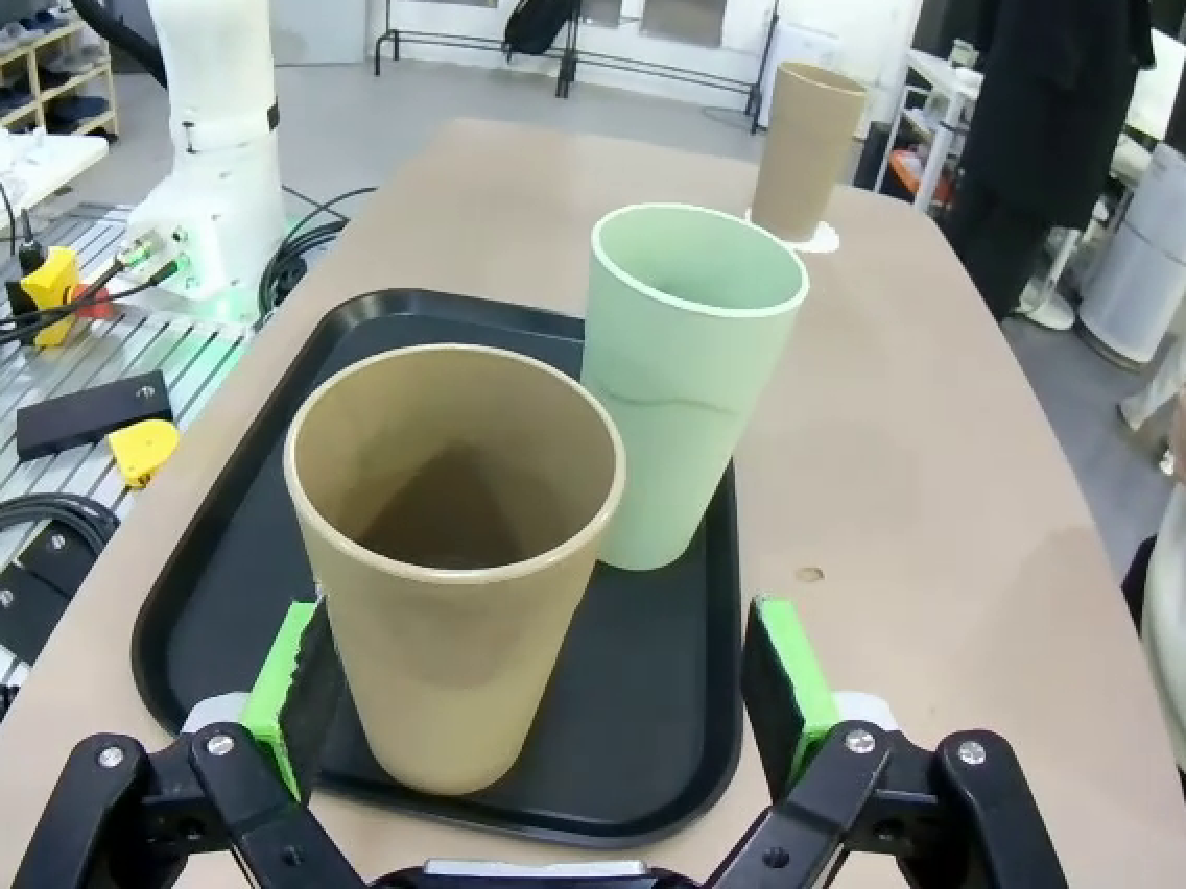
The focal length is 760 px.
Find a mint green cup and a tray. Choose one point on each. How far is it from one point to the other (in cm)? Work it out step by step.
Mint green cup: pixel (685, 410), depth ≈ 28.4 cm
Tray: pixel (631, 752), depth ≈ 28.8 cm
Gap in the image plane ≈ 14.2 cm
Depth gap = 28.8 - 28.4 = 0.4 cm
Total distance = √(gap in the image plane² + depth gap²) = √(14.2² + 0.4²) = 14.2 cm
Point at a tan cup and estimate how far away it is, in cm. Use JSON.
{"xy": [817, 101], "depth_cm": 57.3}
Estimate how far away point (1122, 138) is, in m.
2.265
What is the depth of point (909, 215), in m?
0.774
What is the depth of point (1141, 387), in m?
2.212
